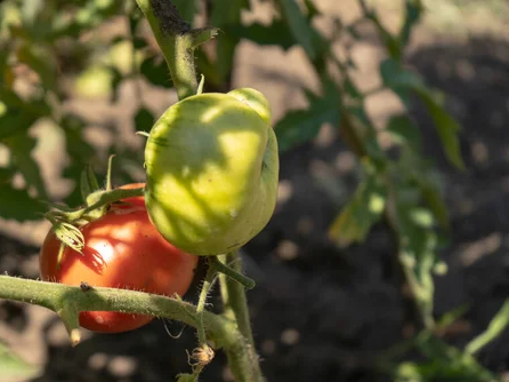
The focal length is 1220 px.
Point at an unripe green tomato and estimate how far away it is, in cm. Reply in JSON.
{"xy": [212, 170], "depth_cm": 46.8}
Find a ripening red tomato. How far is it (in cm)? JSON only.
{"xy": [120, 262], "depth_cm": 54.3}
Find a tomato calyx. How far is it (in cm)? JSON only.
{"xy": [90, 207], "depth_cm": 53.4}
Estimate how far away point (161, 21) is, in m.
0.51
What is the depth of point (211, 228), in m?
0.48
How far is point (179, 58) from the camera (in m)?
0.51
